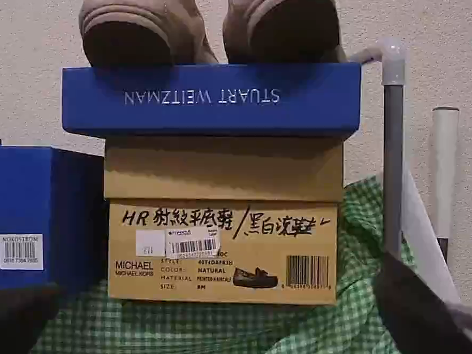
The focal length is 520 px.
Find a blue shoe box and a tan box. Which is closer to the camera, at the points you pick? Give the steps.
Blue shoe box: at (295, 97), depth ≈ 27.5 cm
Tan box: at (171, 248), depth ≈ 31.6 cm
Depths: 27.5 < 31.6
Closer: blue shoe box
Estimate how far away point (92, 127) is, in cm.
29.4
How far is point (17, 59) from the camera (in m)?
0.65
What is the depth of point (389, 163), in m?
0.34
